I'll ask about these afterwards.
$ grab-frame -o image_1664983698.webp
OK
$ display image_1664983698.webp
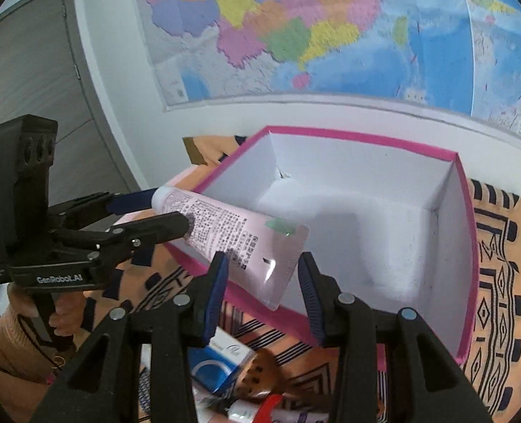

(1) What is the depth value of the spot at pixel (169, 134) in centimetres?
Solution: 70.7 centimeters
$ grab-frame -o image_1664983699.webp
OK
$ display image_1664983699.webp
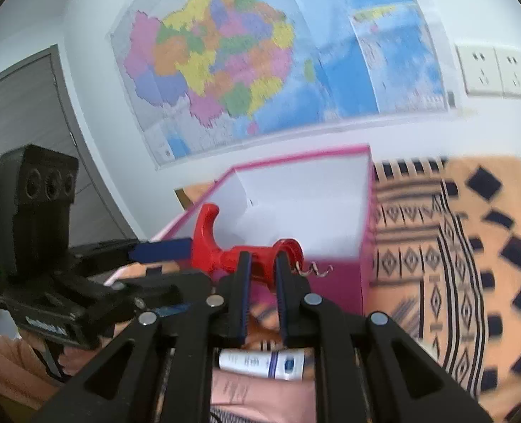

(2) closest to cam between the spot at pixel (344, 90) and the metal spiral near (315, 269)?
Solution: The metal spiral near (315, 269)
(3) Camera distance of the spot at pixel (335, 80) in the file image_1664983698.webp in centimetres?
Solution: 27.3 centimeters
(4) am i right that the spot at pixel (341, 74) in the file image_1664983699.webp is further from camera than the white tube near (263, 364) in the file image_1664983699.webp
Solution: Yep
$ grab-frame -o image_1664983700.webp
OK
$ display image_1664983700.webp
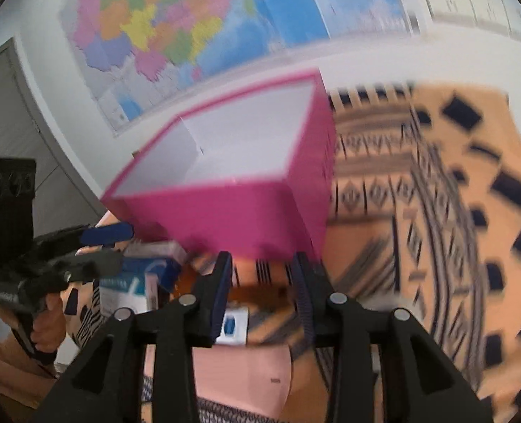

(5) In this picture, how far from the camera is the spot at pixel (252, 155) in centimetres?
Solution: 36.3 centimeters
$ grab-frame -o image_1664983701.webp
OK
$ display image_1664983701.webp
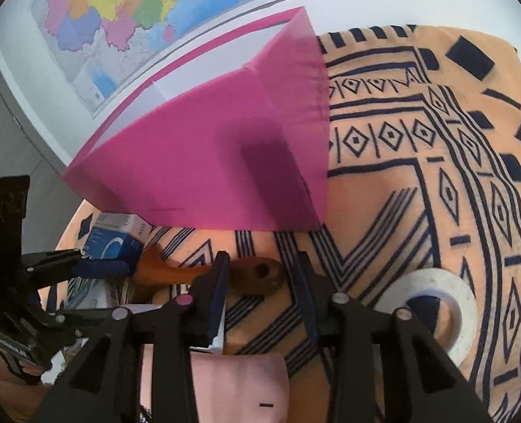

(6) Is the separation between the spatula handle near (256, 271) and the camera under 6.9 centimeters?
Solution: Nope
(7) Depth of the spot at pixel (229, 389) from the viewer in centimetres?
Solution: 8.4 centimeters
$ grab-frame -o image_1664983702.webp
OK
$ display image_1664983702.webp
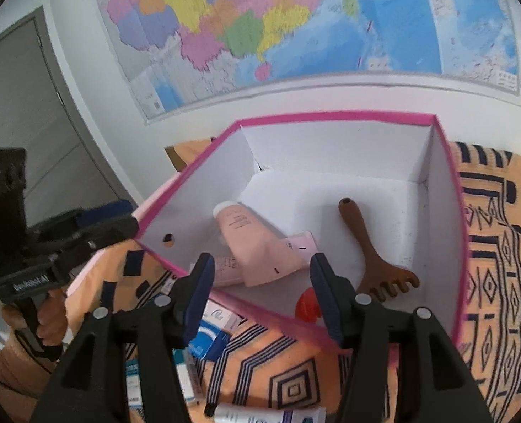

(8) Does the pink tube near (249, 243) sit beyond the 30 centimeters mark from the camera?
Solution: Nope
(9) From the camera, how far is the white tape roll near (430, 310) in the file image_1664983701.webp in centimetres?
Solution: 7.5 centimeters
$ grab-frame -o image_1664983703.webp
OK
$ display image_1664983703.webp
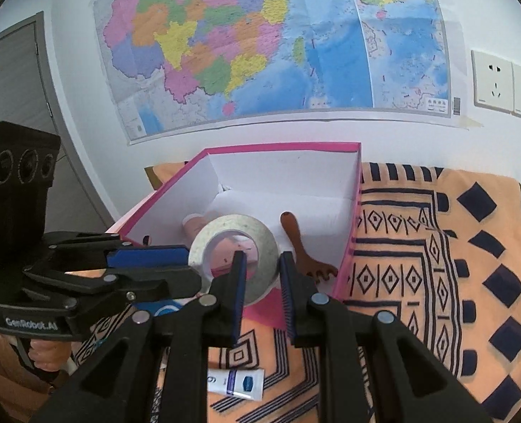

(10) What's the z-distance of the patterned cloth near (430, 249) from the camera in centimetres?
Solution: 22.9 centimeters
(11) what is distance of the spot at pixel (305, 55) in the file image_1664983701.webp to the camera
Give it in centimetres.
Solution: 12.1 centimeters
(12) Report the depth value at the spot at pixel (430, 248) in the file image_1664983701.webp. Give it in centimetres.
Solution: 9.3 centimeters
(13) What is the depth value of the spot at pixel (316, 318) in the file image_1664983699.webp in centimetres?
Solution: 7.1 centimeters
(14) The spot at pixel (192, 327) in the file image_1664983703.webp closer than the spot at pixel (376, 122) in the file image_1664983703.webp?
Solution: Yep
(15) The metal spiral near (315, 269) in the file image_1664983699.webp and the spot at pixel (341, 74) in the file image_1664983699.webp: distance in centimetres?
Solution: 32.1 centimeters
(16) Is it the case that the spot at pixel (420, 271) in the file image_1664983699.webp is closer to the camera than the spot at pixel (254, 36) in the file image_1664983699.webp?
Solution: Yep
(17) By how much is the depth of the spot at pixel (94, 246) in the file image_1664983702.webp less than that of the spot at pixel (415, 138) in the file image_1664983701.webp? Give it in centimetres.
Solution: 2.4 centimeters
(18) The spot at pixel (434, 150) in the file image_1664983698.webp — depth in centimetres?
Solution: 19.7 centimeters
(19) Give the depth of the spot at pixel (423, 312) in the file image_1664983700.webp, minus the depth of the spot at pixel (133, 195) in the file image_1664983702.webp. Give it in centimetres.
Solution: -118.7 centimeters
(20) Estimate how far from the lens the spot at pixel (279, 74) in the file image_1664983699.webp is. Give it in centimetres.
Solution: 35.9 centimeters
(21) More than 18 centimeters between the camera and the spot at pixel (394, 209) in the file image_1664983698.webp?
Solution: Yep
